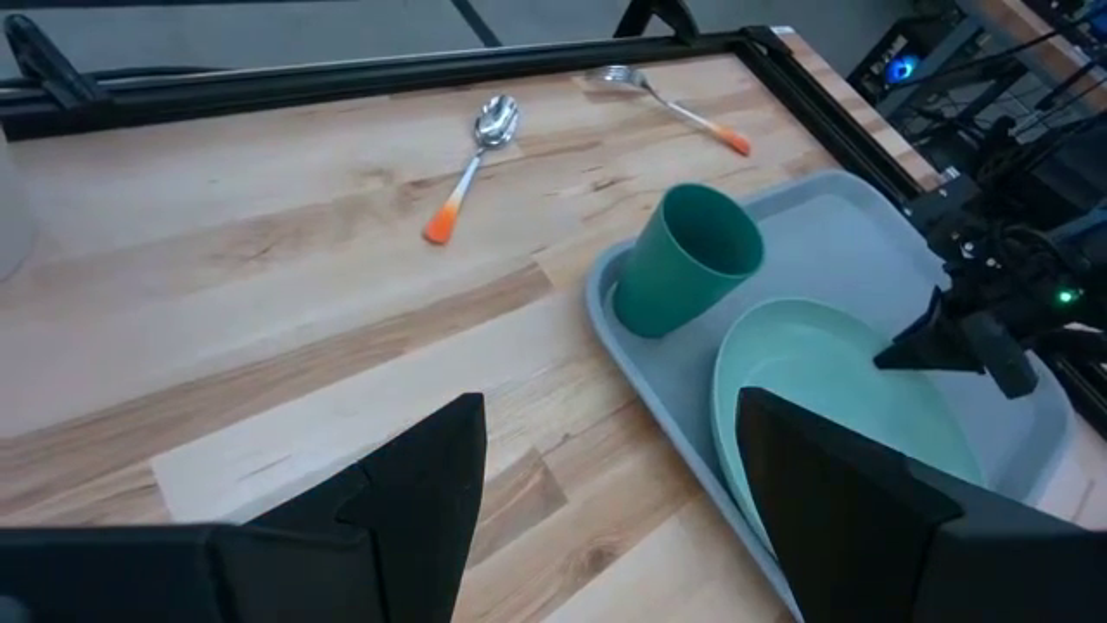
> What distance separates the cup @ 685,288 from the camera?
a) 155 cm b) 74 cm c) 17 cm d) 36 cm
d)
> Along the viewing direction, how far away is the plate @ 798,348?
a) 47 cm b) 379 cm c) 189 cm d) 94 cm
a)
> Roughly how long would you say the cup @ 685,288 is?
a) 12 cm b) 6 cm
a)
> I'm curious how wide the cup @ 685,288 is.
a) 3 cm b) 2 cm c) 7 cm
c)
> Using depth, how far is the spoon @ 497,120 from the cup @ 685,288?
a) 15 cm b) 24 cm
b)
